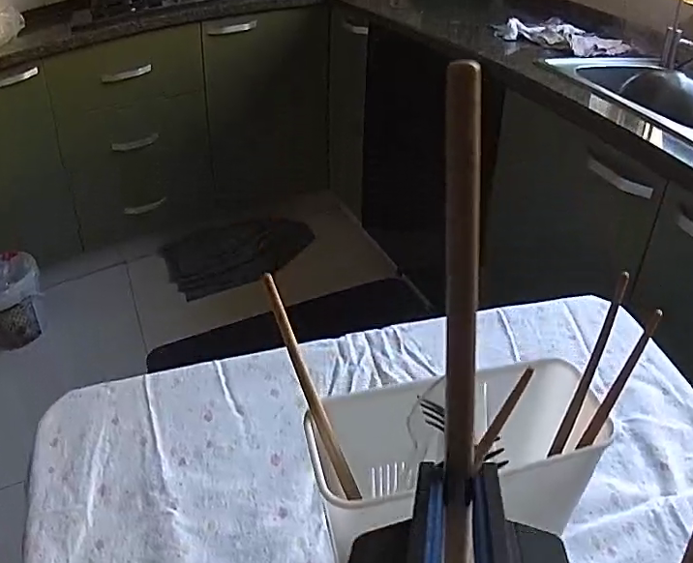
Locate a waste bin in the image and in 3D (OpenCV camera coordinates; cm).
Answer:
(5, 292), at (-100.4, 0.8, 153.8)

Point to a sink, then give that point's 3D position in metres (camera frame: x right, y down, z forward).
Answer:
(690, 99), at (0.587, -0.339, 0.890)

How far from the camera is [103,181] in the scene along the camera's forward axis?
1732mm

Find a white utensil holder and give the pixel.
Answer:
(346,525)

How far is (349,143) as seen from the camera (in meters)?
1.83

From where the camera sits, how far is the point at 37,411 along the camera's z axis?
1420 millimetres

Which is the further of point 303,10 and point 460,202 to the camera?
point 303,10

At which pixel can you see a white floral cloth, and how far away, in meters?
(168, 476), 0.433 meters

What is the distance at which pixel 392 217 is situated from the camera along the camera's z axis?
1.68 metres

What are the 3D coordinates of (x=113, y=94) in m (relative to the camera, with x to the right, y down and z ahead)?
(-0.694, -0.548, 1.595)

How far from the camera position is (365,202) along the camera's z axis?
72.31 inches

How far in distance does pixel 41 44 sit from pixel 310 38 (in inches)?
32.07

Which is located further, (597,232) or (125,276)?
(125,276)

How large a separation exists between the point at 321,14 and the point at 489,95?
84.2cm

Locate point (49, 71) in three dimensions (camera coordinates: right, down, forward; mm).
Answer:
(-856, -598, 1464)

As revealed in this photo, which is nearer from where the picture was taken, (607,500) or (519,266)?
(607,500)

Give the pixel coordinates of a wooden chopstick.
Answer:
(463,246)

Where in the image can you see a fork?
(433,418)

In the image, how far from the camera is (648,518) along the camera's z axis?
37.4 centimetres

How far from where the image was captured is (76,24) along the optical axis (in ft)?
5.08

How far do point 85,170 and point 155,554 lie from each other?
61.59 inches

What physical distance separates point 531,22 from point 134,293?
1387 millimetres

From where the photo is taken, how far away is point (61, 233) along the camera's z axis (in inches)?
69.42
